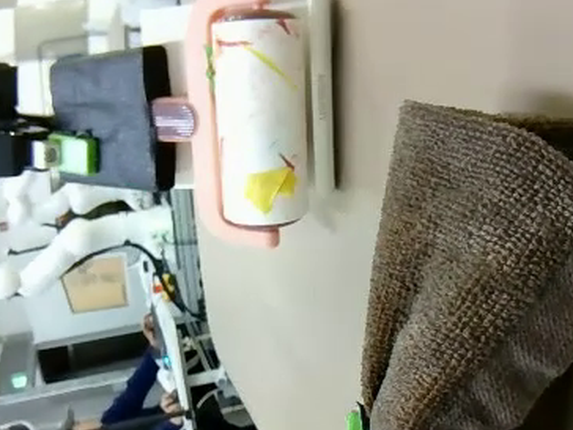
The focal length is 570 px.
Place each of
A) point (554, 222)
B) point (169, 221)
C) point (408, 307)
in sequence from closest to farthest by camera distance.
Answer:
point (554, 222) → point (408, 307) → point (169, 221)

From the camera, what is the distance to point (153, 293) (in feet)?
8.31

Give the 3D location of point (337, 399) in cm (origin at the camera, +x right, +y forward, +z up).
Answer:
(3.2, 36.2, -12.0)

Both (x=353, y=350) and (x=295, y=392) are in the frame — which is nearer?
(x=353, y=350)

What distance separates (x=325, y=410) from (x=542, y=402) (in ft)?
0.77

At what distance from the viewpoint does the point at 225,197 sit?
301mm

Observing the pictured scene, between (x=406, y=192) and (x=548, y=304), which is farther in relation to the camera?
(x=406, y=192)

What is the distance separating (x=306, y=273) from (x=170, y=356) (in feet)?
6.83

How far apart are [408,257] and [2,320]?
19.433 ft

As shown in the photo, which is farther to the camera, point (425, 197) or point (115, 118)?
point (115, 118)

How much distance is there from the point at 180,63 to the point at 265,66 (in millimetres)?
67

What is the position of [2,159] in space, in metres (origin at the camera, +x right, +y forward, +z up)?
(-0.184, 0.340, 0.038)

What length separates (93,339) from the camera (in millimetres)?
5407

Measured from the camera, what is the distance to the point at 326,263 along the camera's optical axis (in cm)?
34.4

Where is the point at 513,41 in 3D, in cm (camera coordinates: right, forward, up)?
(7.0, 16.8, 5.7)

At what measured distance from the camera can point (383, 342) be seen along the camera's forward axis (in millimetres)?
127

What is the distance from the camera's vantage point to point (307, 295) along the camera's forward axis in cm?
38.6

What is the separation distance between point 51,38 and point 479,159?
5624 millimetres

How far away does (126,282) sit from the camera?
300.8 cm

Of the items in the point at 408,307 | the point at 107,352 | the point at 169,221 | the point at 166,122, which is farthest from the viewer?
the point at 107,352

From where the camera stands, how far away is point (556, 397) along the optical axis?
16.6cm

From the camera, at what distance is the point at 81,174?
1.145 feet
